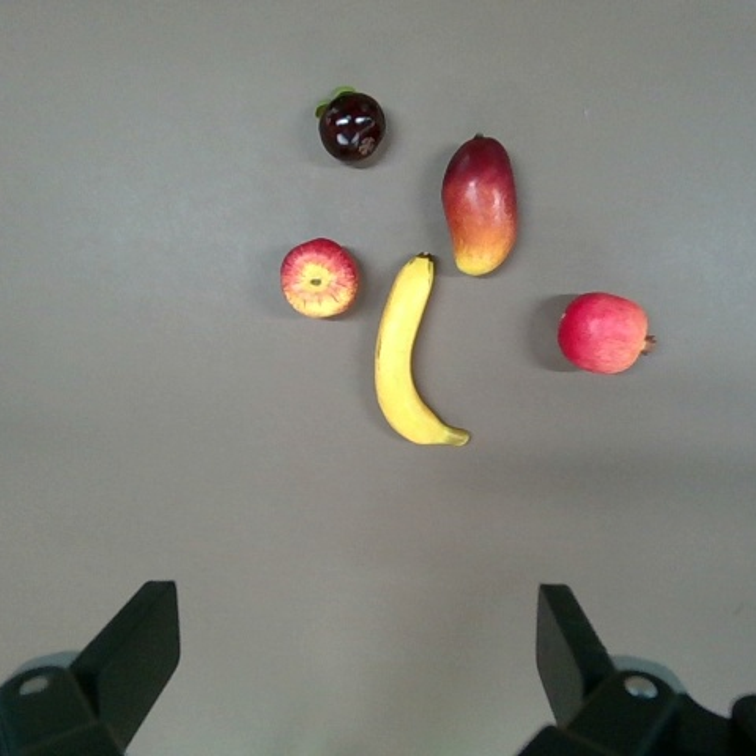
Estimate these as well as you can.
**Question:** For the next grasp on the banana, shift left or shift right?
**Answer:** Right.

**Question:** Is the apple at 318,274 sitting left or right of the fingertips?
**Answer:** Left.

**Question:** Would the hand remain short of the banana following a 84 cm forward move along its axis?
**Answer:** No.

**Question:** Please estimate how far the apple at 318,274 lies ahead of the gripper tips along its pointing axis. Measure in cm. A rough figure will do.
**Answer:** 40 cm.

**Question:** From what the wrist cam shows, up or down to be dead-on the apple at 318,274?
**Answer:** Up.

